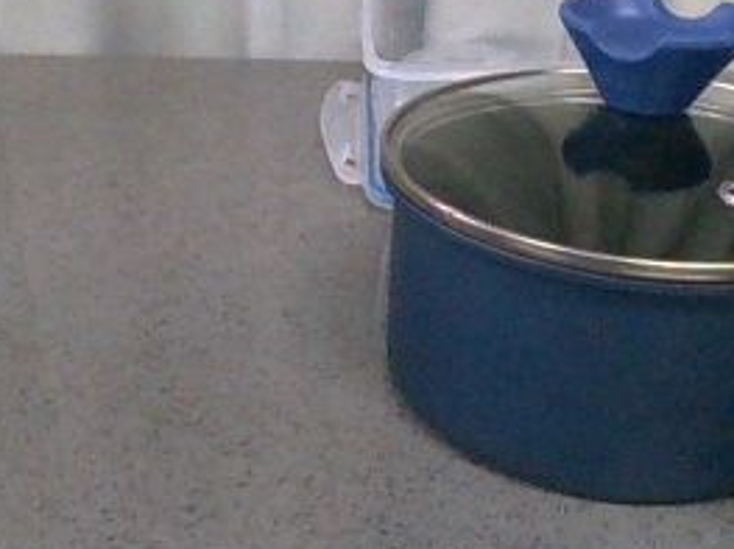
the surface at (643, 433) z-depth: 0.343 m
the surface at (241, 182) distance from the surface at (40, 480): 0.258 m
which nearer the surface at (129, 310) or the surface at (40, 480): the surface at (40, 480)
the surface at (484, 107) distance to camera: 0.422 m
